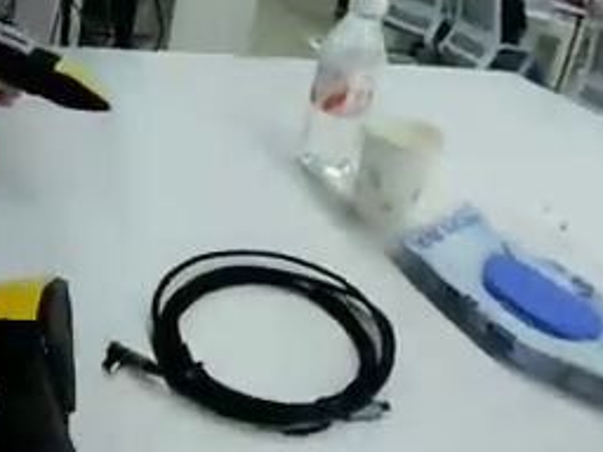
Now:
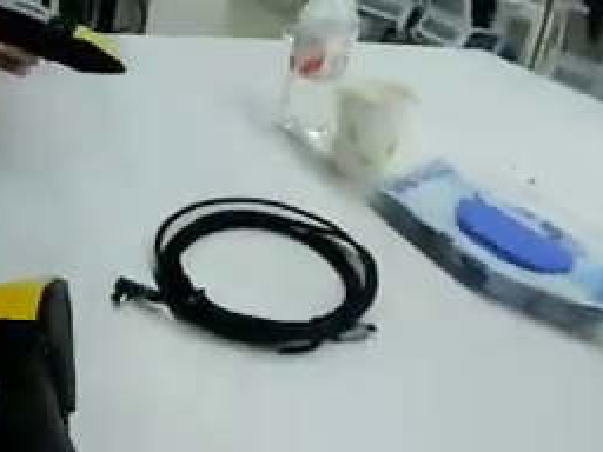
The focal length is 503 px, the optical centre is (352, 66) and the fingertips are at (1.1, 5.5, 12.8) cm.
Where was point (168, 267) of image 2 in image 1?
[165, 332]
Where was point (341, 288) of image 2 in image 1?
[354, 360]
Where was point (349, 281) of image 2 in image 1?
[364, 351]
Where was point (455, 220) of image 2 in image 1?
[482, 280]
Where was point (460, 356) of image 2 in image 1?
[479, 436]
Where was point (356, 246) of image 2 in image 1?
[372, 308]
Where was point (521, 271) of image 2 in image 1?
[549, 340]
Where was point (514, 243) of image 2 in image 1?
[543, 306]
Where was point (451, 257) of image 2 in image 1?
[475, 323]
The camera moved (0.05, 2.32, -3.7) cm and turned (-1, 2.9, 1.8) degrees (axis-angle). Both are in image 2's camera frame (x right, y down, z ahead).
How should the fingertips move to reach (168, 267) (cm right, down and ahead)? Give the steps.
Match in image 1: (165, 332)
Lens distortion: too large to triangulate
Depth by eye ≈ 25.6 cm
Right of the camera ≈ -10.5 cm
Down from the camera ≈ 11.5 cm
From the fingertips = (right, down, depth) − fingertips = (-10.5, 11.5, 25.6) − (1.1, 5.5, 12.8) = (-11.6, 6.0, 12.8) cm
Between the fingers? no
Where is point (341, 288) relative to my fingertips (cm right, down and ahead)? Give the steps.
Match in image 1: (354, 360)
Lens distortion: too large to triangulate
Depth by eye ≈ 29.3 cm
Right of the camera ≈ -0.7 cm
Down from the camera ≈ 14.0 cm
From the fingertips = (right, down, depth) − fingertips = (-0.7, 14.0, 29.3) − (1.1, 5.5, 12.8) = (-1.8, 8.5, 16.5) cm
Between the fingers? no
